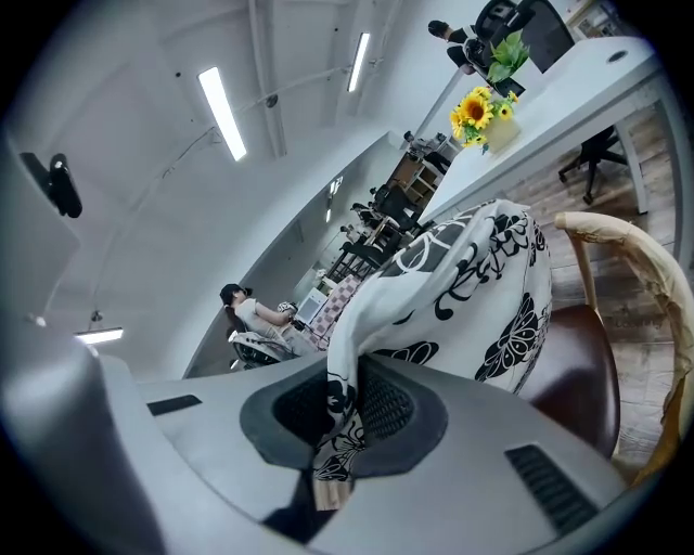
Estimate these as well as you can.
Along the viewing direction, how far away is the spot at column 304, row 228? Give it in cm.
469 centimetres

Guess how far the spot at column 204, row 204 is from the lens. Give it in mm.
2351 millimetres

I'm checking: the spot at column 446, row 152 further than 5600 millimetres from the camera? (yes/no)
No

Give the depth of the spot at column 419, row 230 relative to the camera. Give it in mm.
2879 millimetres

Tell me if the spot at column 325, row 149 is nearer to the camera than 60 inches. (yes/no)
No

